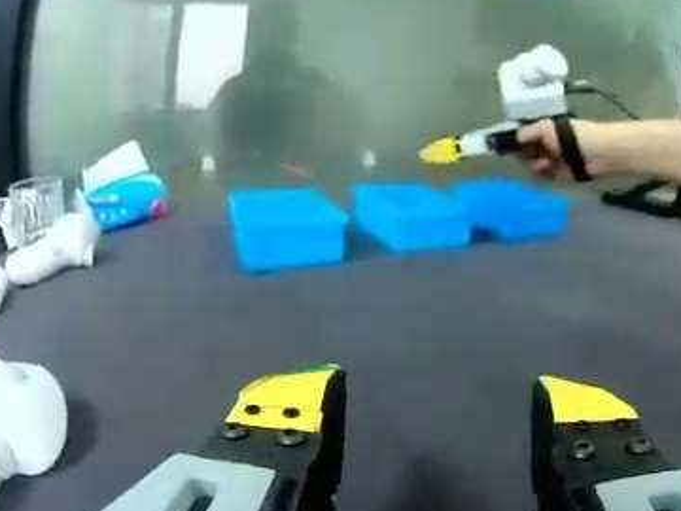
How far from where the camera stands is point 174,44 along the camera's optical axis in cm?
55.3

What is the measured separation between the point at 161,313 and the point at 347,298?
170 mm

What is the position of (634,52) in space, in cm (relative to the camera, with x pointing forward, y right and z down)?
(80.5, 81.2, -57.9)

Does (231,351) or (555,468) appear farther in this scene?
(231,351)

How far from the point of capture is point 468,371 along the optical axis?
25.1 cm

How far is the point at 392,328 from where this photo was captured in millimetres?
310

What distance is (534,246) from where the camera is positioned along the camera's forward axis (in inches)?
18.92

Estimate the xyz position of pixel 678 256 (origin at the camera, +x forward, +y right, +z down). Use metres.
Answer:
(0.411, 0.459, 0.015)

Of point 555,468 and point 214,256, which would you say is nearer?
point 555,468

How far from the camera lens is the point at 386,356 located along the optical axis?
27.5 cm

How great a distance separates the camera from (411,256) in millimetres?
460

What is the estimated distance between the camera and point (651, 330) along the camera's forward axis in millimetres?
262

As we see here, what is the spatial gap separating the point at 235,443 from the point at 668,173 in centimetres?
40.2

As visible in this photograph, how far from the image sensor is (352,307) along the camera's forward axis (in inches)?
13.62

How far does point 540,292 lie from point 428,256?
14.3 cm

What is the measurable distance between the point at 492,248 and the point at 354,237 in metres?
0.179

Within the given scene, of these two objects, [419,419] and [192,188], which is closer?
[419,419]

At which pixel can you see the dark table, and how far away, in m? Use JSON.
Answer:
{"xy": [449, 317], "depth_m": 0.323}
